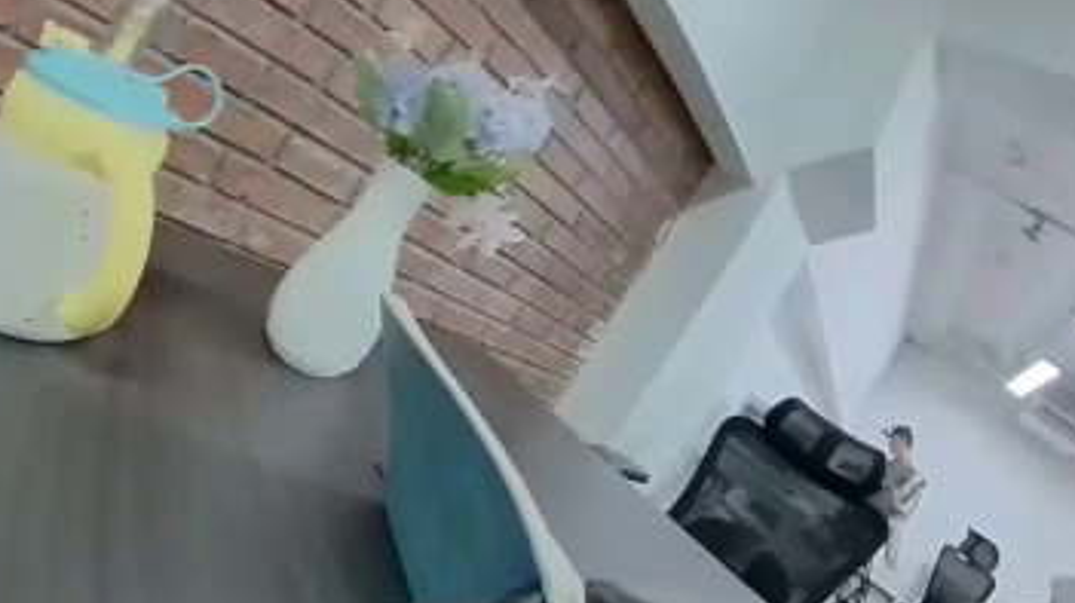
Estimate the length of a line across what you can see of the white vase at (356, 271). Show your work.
Real size: about 7.9 cm
Endpoints: (311, 248), (390, 288)
Size in pixels = sqrt((390 - 311)^2 + (288 - 248)^2) = 89 px
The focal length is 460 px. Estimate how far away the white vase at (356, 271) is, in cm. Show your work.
Distance = focal length * real size / size in pixels = 460 * 7.9 / 89 = 40.8 cm
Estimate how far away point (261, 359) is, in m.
0.366
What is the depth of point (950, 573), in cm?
212.0
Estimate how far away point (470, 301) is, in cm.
87.9
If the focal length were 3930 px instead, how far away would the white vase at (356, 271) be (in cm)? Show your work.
Distance = focal length * real size / size in pixels = 3930 * 7.9 / 89 = 348.8 cm
